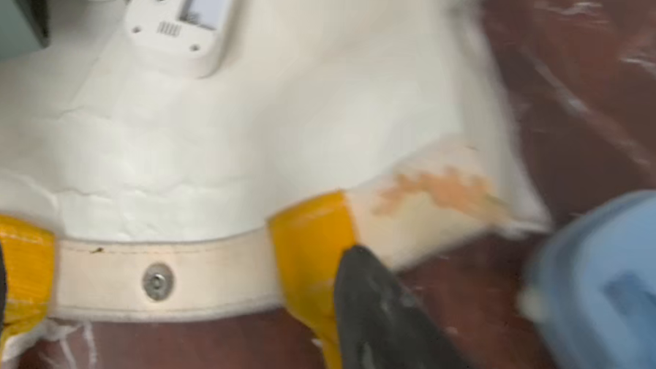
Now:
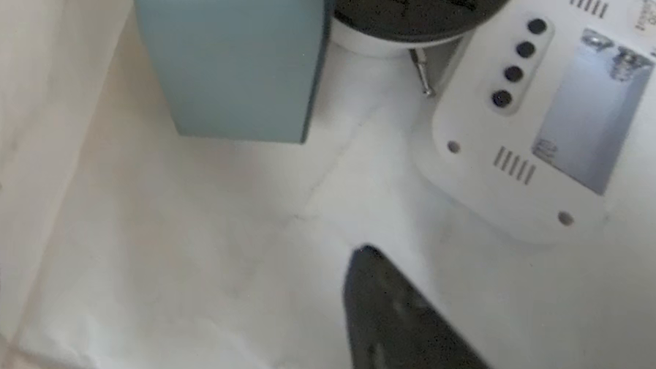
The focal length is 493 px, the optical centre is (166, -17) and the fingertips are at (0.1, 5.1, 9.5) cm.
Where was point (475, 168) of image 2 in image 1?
[148, 38]
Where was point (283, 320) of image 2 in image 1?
[60, 168]
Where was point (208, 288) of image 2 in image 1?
[3, 153]
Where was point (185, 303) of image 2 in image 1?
out of view
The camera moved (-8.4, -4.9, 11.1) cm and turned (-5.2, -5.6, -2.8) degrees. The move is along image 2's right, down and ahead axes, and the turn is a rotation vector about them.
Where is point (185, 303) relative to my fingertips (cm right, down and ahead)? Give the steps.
Match in image 1: out of view, so can't triangulate
Depth ~ 17.7 cm
Right of the camera ~ 0.7 cm
Down from the camera ~ 10.7 cm
Offset = (right, down, depth) - fingertips = (0.7, 10.7, 17.7) - (0.1, 5.1, 9.5) = (0.6, 5.6, 8.2) cm
Would the fingertips close on that exact spot? no
